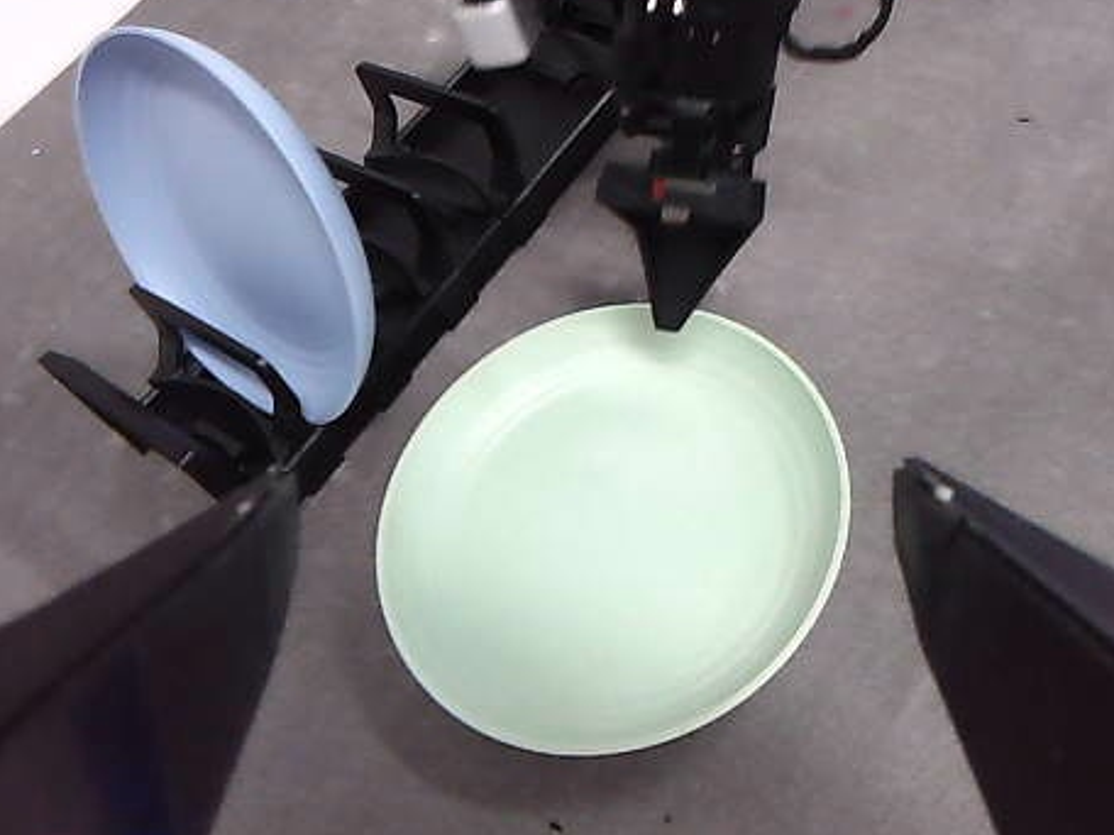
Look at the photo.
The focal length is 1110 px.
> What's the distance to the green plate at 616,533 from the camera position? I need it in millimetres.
About 473 millimetres.
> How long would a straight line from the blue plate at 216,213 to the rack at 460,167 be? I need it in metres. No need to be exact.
Straight line: 0.14 metres.
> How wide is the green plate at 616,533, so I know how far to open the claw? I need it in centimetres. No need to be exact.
20 centimetres wide.
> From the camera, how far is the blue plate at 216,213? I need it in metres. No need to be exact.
Approximately 0.55 metres.
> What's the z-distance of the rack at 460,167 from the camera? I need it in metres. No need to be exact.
Close to 0.62 metres.
